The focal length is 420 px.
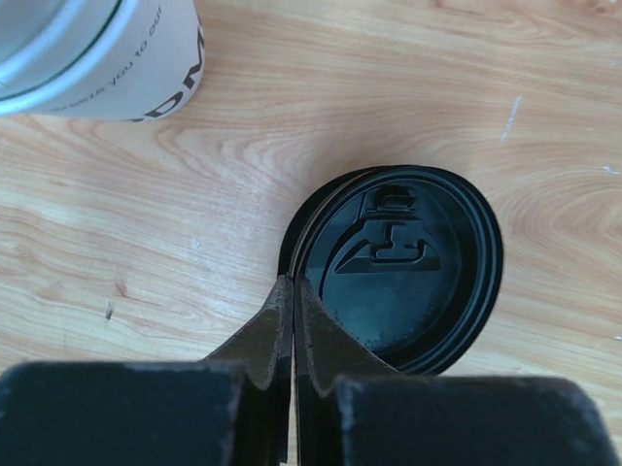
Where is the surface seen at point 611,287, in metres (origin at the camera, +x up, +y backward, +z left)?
(-0.028, -0.215, -0.152)

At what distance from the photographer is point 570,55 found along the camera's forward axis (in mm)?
201

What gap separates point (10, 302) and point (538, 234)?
272 mm

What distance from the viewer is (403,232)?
0.605 ft

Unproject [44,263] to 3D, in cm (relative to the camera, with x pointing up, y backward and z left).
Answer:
(-1.6, -20.9, 13.6)

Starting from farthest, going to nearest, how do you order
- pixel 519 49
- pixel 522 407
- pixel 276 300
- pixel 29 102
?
pixel 519 49 > pixel 276 300 > pixel 29 102 > pixel 522 407

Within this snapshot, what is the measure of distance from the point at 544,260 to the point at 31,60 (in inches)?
8.75

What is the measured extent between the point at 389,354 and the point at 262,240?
0.081 meters

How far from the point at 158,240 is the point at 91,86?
0.114 m

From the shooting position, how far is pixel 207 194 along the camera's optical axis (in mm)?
206

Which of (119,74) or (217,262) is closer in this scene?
(119,74)

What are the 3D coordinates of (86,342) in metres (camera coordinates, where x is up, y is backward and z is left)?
(-0.057, -0.214, 0.117)

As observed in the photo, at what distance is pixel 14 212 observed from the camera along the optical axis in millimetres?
205

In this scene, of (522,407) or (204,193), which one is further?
(204,193)

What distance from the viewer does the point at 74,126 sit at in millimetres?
200

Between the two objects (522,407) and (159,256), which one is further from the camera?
(159,256)

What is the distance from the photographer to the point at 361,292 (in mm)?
186

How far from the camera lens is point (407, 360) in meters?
0.184

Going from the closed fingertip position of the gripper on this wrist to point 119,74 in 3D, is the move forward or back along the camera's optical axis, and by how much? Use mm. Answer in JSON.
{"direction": "back", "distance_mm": 39}

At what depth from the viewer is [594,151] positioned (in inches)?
8.13

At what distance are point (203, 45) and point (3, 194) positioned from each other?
0.125 m

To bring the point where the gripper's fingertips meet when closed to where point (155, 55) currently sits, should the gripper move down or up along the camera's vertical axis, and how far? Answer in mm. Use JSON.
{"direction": "up", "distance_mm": 72}

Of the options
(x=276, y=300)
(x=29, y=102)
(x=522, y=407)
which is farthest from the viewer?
(x=276, y=300)

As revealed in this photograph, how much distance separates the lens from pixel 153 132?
202 mm

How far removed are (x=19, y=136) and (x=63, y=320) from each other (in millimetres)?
95

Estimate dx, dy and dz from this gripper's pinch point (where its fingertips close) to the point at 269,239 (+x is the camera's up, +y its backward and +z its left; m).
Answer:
(0.016, -0.060, 0.015)

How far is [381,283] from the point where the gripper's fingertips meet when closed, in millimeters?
53
